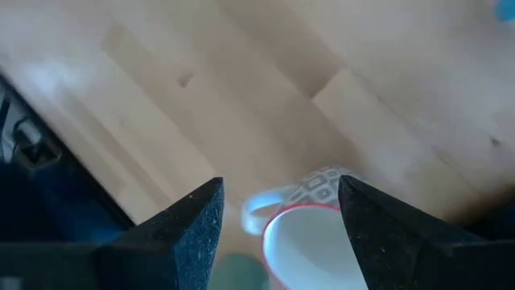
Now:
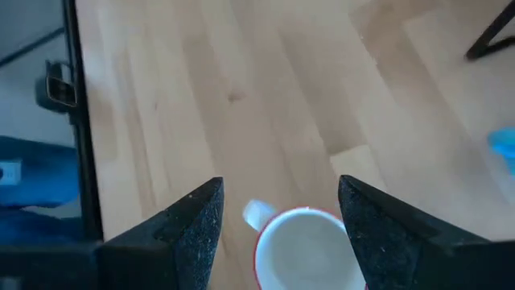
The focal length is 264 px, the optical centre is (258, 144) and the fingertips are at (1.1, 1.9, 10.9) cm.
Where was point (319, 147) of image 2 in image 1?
[296, 94]
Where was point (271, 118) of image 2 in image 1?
[232, 85]
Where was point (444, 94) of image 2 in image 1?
out of view
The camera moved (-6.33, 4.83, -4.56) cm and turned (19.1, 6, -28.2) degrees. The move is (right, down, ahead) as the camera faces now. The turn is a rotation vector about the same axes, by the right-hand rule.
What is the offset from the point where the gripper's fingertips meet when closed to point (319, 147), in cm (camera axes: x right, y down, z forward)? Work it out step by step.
Match in image 1: (296, 94)
Lens distortion: small
Corrected for the turn = (296, 94) rotated by (-19.1, -6, 28.2) degrees = (267, 197)
Disparity in x = 267 − 319 = -52 px
Pixels from centre = 267 − 258 = 9 px
Depth = (focal length × move right − pixels from centre × move ahead) / disparity = (264 × (-6.33) − 9 × (-4.56)) / (-52) = (-1671.12 − (-41.04)) / (-52) = -1630.08 / (-52) = 31.3 cm
Right of the camera = (x − centre x) × depth / focal length = (319 − 258) × 31.3 / 264 = 7.2 cm
Down from the camera = (y − centre y) × depth / focal length = (147 − 144) × 31.3 / 264 = 0.4 cm
From the fingertips = (right, down, depth) − fingertips = (7.2, 0.4, 31.3) − (1.1, 1.9, 10.9) = (6.1, -1.5, 20.4) cm
Between the fingers? no
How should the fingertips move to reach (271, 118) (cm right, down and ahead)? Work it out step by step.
Match in image 1: (232, 85)
Lens distortion: small
Corrected for the turn = (232, 85) rotated by (-19.1, -6, 28.2) degrees = (215, 159)
Disparity in x = 215 − 271 = -56 px
Pixels from centre = 215 − 258 = -43 px
Depth = (focal length × move right − pixels from centre × move ahead) / disparity = (264 × (-6.33) − (-43) × (-4.56)) / (-56) = (-1671.12 − 196.08) / (-56) = -1867.2 / (-56) = 33.3 cm
Right of the camera = (x − centre x) × depth / focal length = (271 − 258) × 33.3 / 264 = 1.6 cm
Down from the camera = (y − centre y) × depth / focal length = (118 − 144) × 33.3 / 264 = -3.3 cm
From the fingertips = (right, down, depth) − fingertips = (1.6, -3.3, 33.3) − (1.1, 1.9, 10.9) = (0.5, -5.2, 22.4) cm
Between the fingers? no
